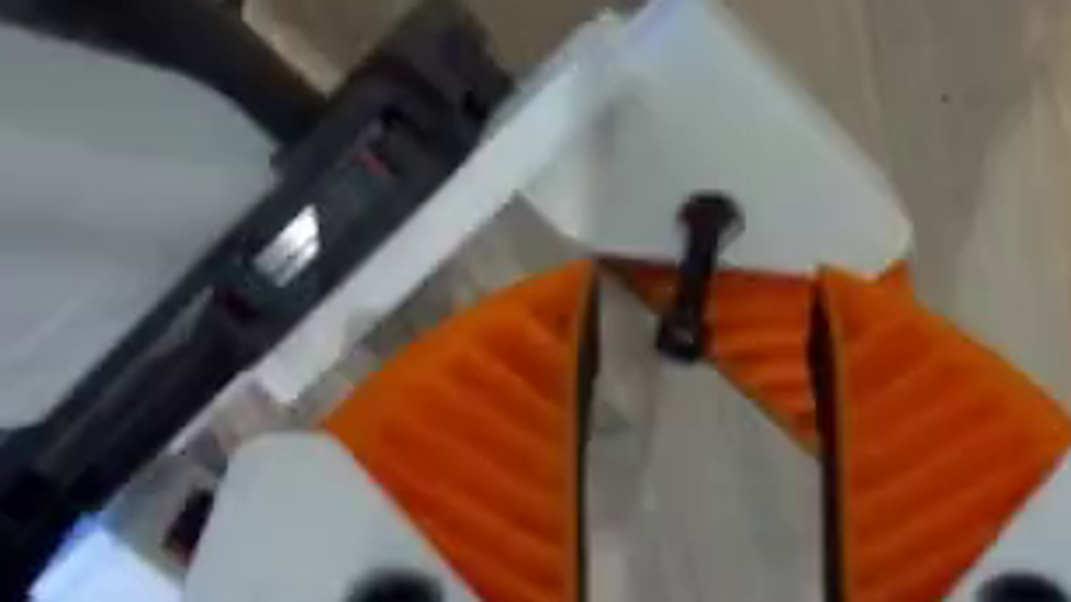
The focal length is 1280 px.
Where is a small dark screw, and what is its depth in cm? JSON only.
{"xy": [712, 211], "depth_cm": 19.5}
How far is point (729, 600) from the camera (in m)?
0.445
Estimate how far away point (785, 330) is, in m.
0.205
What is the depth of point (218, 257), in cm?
18.1
